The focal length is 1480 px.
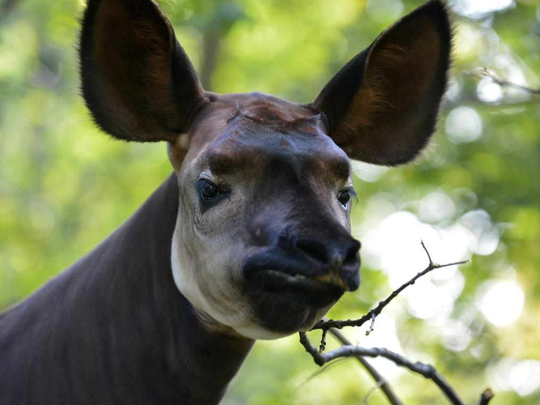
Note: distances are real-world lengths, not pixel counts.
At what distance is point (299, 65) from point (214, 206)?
16.8 metres

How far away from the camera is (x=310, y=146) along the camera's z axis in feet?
17.6

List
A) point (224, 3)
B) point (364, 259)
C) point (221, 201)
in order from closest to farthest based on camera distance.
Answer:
1. point (221, 201)
2. point (224, 3)
3. point (364, 259)

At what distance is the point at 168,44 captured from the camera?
5.92m

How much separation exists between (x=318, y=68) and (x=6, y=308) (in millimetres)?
13783

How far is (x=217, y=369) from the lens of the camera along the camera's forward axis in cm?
608

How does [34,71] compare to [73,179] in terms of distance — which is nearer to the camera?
[34,71]

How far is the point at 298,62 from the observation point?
2218cm

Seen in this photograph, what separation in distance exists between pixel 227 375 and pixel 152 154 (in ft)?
63.9

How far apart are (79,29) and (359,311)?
2.16 meters

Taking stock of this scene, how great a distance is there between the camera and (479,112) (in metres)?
18.5

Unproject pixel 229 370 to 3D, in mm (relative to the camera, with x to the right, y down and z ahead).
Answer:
(-171, 703, 6172)

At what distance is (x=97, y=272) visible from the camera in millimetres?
6841

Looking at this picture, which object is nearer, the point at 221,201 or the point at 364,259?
the point at 221,201

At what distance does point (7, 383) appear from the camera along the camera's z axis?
697 cm

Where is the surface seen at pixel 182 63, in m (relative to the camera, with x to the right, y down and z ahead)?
(-0.36, -0.57, 6.07)

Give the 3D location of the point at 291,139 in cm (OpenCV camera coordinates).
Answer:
(8, -23, 539)

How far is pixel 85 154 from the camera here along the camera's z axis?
27472 mm

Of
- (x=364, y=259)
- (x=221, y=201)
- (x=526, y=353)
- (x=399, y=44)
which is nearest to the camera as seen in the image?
(x=221, y=201)

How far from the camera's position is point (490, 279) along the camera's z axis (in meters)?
18.7

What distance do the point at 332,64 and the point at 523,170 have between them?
10.1 ft

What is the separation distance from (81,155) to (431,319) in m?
12.0

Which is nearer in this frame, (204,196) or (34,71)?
(204,196)
